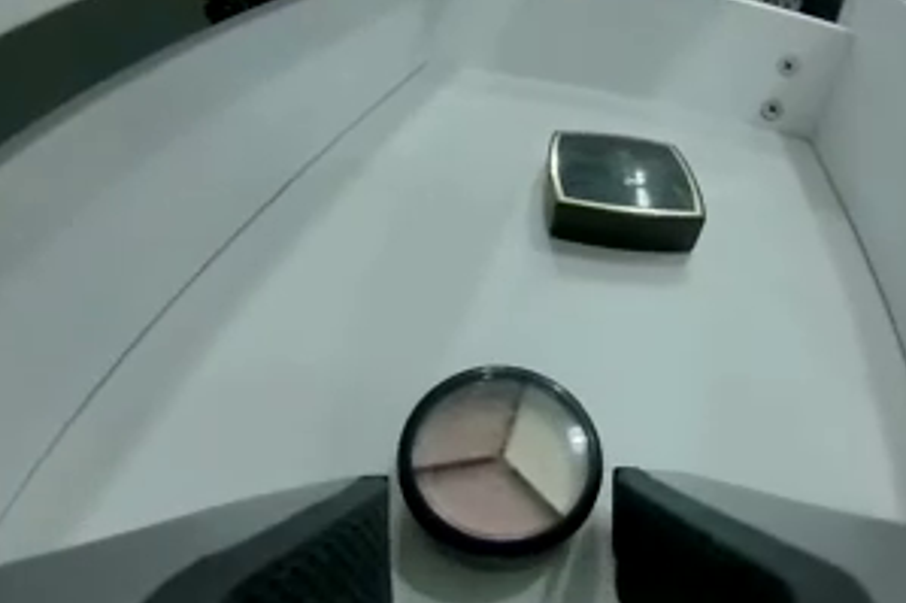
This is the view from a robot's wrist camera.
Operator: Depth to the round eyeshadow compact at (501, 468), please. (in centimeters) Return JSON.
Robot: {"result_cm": 9.6}
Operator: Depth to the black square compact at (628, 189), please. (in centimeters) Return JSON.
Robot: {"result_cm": 18.2}
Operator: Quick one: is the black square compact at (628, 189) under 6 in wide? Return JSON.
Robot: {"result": true}
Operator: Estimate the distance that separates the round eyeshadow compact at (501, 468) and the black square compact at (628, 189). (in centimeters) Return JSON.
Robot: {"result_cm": 12.6}
